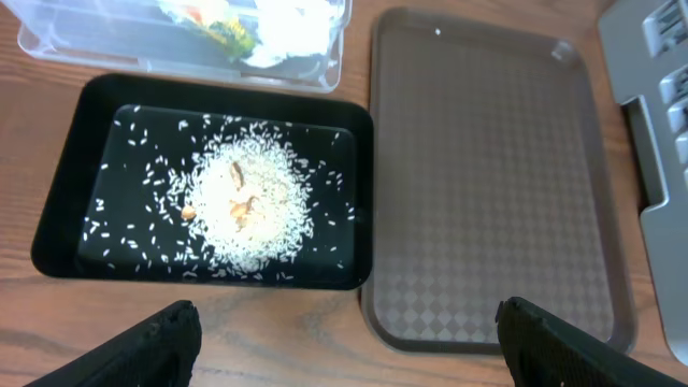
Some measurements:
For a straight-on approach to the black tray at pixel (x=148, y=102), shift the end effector 20.1cm left and 0.1cm up.
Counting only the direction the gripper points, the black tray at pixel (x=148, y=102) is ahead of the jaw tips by 28.7cm.
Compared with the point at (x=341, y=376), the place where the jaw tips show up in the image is higher.
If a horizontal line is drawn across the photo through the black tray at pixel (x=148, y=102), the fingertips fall below it.
